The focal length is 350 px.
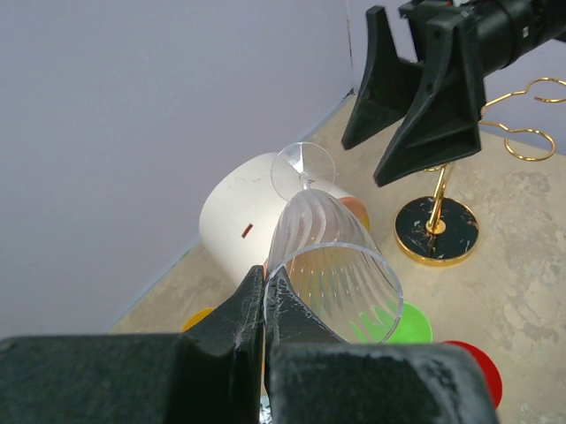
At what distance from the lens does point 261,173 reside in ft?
1.73

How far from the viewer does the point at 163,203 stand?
0.70 metres

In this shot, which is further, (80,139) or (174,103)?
(174,103)

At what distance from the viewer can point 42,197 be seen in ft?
1.73

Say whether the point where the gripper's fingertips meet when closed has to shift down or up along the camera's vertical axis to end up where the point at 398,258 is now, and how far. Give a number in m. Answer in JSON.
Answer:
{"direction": "down", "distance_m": 0.059}

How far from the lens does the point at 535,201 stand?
674mm

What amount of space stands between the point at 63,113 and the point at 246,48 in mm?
369

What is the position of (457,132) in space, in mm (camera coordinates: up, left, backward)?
(62, -127, -255)

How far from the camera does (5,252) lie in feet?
1.71

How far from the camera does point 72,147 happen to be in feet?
1.75

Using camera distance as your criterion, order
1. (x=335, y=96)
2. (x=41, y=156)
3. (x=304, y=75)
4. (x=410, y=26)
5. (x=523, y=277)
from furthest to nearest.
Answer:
1. (x=335, y=96)
2. (x=304, y=75)
3. (x=523, y=277)
4. (x=41, y=156)
5. (x=410, y=26)

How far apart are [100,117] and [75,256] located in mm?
252

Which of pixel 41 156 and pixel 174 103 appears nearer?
pixel 41 156

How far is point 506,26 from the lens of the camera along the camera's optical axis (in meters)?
0.24

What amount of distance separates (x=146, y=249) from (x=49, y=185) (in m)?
0.23

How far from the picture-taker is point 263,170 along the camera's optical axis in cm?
53.2

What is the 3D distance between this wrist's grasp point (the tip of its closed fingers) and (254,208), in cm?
34.3

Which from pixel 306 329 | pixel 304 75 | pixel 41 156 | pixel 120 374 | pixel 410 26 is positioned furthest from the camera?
pixel 304 75

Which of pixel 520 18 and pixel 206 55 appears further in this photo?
pixel 206 55

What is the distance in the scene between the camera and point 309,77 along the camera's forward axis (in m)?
0.87

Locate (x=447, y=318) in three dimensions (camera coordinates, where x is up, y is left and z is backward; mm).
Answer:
(-176, -271, -581)

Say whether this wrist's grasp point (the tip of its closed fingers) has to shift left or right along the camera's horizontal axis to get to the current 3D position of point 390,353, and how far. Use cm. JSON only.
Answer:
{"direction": "right", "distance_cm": 1.8}

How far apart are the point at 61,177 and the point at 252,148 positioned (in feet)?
1.35

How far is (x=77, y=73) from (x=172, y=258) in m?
0.42

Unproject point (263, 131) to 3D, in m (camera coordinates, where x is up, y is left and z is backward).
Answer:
(0.203, 0.059, -0.832)

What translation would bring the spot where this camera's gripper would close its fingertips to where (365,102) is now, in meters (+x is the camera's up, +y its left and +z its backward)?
(0.129, -0.080, -0.169)

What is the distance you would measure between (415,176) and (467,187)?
110mm
